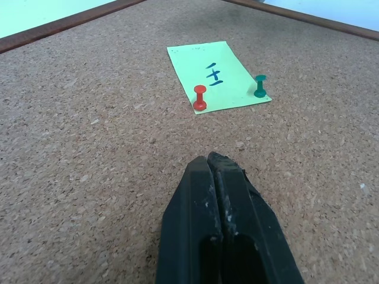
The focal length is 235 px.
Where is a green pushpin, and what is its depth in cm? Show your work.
Pixel: (260, 87)
Edges: (260, 75), (260, 97)
Size in pixels = 97 - 75 = 22 px
Real size ≈ 1.4 cm
Distance = focal length * real size / size in pixels = 235 * 1.4 / 22 = 15.0 cm
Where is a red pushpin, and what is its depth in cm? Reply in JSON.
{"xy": [200, 98], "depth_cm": 13.3}
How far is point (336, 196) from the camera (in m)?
0.10
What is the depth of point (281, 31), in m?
0.22
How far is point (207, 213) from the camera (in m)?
0.06
